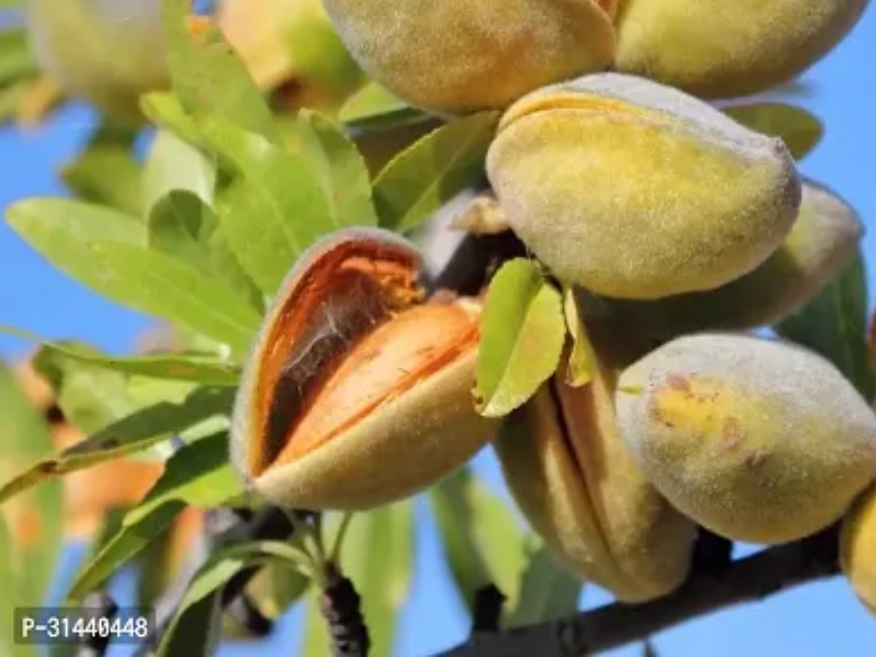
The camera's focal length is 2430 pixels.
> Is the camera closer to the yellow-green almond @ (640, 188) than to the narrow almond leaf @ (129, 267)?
Yes.
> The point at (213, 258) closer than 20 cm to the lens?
No.
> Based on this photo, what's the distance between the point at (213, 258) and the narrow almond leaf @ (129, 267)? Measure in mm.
15 mm.
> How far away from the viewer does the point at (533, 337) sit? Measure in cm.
30.0 cm.
